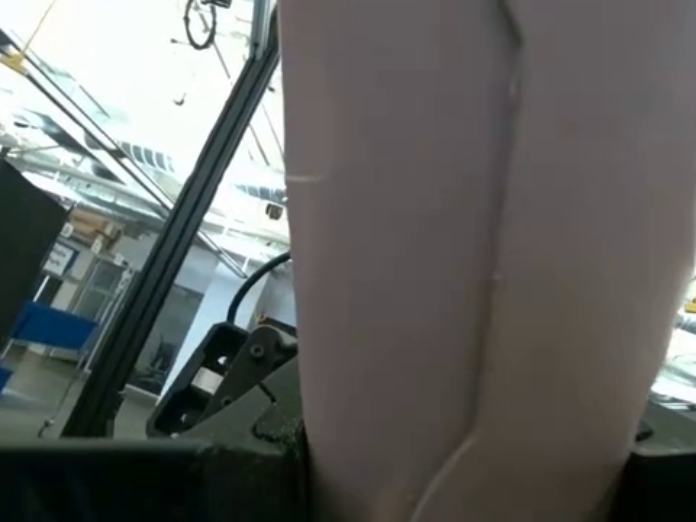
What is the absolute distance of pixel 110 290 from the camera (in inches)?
157.18

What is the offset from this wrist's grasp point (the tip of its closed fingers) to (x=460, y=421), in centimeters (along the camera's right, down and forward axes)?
(-0.2, 0.2, -4.9)

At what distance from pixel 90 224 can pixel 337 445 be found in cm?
441.1

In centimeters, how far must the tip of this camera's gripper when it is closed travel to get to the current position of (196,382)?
12.8

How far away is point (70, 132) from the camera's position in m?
3.739

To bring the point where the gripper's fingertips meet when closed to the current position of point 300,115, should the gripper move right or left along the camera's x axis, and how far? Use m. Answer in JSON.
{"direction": "left", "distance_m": 0.022}

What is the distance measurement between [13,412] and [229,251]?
203.1 centimetres

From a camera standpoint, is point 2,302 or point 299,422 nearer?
point 299,422

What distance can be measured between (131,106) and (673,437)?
3.920 m

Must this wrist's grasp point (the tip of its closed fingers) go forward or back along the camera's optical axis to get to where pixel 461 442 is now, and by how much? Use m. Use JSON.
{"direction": "back", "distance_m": 0.049}

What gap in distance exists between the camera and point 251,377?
182mm

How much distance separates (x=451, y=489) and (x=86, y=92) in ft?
13.065

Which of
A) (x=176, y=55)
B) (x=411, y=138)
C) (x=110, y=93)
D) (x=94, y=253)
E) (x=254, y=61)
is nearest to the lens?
(x=411, y=138)

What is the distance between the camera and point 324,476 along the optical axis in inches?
2.60

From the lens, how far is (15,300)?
2.377m

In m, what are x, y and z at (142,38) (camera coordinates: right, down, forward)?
(-1.213, -1.321, 2.818)

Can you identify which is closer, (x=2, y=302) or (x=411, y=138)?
(x=411, y=138)

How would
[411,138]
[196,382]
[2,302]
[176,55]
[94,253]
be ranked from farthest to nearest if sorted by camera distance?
[94,253] > [176,55] > [2,302] > [196,382] > [411,138]

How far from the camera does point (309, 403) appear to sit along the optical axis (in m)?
0.064

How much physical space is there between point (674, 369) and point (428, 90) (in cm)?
528.9

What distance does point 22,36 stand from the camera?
2.388 m

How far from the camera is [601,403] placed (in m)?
0.055

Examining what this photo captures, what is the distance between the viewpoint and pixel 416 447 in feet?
0.201

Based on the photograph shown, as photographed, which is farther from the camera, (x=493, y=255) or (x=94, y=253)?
(x=94, y=253)

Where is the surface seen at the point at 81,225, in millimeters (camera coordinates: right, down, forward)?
(-2167, -289, 3903)

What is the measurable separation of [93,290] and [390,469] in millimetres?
4392

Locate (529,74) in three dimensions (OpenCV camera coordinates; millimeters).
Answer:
(19, -20, 49)
